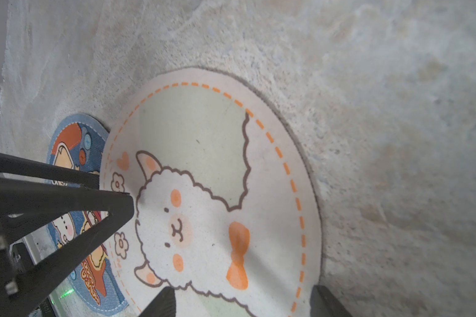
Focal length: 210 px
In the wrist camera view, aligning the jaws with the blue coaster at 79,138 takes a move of 15.9 centimetres to the left and 2.7 centimetres up.
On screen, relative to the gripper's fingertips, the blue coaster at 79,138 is higher.
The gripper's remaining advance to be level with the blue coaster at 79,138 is 12.9 centimetres.
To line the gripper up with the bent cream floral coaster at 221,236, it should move 1.4 centimetres to the left and 0.1 centimetres up.
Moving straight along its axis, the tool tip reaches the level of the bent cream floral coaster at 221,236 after 3.4 centimetres.
